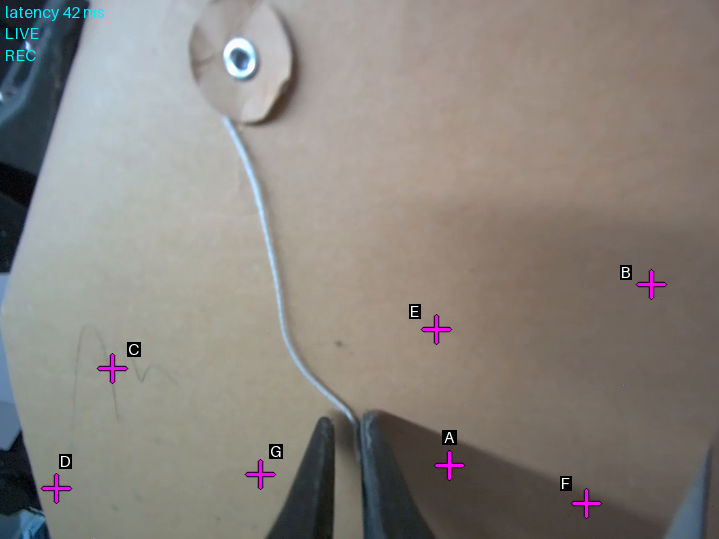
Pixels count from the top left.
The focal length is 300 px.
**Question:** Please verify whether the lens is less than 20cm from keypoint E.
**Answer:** yes

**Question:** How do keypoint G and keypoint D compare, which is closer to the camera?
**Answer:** keypoint G

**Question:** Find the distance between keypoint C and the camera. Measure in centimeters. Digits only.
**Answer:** 12.3

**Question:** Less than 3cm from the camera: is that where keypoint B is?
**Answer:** no

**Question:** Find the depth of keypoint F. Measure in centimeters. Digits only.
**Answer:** 8.7

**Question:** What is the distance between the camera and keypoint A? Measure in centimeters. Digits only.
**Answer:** 9.5

